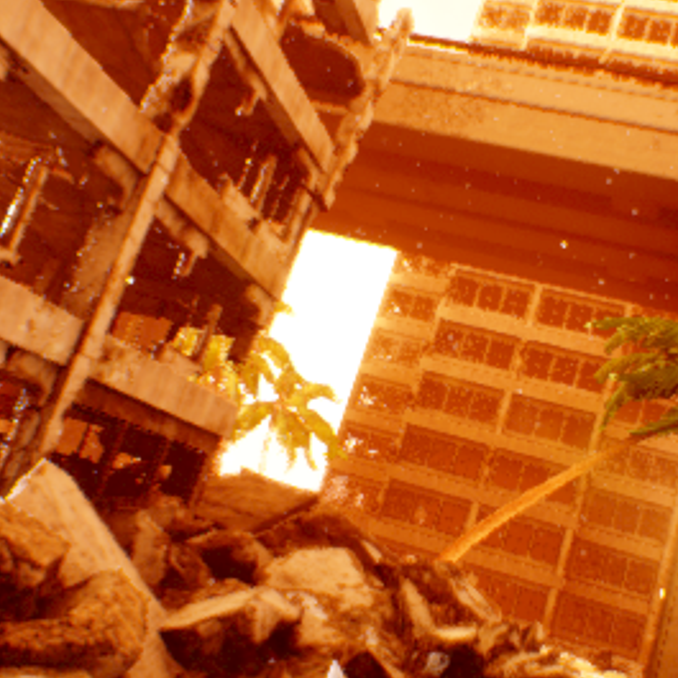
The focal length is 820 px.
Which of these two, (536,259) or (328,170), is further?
(536,259)

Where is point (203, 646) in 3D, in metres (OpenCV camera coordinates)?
(-1.54, 3.64, 9.88)

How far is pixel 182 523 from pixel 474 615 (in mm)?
5152

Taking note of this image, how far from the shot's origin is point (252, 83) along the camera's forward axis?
15043mm

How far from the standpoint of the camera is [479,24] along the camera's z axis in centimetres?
5555

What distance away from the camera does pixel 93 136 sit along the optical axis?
1204 centimetres

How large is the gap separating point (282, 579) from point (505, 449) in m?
30.2

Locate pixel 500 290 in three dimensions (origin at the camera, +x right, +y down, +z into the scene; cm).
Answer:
(945, -276, 4651)

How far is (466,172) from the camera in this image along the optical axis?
31.1 metres

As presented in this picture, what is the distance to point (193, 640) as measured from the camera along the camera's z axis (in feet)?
32.1

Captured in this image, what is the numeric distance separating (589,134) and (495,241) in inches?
360

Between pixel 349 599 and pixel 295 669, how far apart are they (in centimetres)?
207

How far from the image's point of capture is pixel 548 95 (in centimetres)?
2679

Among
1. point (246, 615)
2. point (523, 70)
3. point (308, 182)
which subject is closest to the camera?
point (246, 615)

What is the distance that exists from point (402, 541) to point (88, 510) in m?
32.0

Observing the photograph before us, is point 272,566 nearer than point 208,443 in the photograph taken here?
Yes

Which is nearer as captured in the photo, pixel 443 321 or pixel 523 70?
pixel 523 70

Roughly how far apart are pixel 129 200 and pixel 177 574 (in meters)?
5.55

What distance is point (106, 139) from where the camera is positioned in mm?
11964

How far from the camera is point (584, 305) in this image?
42.3 meters

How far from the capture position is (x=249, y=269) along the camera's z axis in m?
16.1

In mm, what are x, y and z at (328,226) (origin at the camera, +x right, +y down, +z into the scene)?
(-198, -5296, 40334)

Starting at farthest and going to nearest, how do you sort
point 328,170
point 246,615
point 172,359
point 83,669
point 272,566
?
point 328,170, point 172,359, point 272,566, point 246,615, point 83,669
